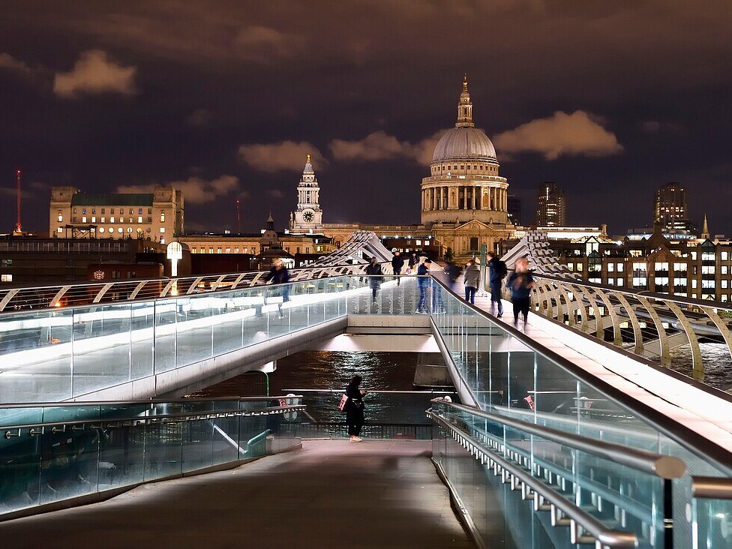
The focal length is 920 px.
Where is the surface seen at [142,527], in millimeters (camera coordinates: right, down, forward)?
(-1725, 1951, 7077)

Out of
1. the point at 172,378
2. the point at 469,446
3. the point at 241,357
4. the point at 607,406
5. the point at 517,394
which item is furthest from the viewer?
the point at 241,357

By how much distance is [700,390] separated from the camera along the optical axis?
27.1 ft

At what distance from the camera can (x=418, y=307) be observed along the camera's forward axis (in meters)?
26.4

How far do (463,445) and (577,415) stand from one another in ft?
15.7

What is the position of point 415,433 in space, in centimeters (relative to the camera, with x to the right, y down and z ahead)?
(128, 406, 2346)

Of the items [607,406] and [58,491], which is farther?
[58,491]

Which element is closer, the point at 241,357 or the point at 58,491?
the point at 58,491

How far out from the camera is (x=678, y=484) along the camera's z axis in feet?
8.38

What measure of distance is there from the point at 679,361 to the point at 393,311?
452 inches

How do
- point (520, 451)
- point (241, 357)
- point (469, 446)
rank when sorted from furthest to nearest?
point (241, 357) → point (469, 446) → point (520, 451)

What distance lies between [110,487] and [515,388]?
194 inches

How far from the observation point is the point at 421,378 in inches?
1830

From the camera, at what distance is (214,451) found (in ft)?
40.7

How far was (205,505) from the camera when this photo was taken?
329 inches

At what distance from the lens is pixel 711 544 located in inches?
97.5

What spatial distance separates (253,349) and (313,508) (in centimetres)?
952

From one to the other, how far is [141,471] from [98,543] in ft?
13.5

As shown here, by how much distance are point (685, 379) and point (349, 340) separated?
17623 millimetres

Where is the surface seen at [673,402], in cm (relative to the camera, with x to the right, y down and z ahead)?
(258, 107, 769)

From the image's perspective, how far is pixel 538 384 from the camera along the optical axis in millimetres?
5468

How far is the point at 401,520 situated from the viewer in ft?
25.6

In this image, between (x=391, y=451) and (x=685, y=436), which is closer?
(x=685, y=436)
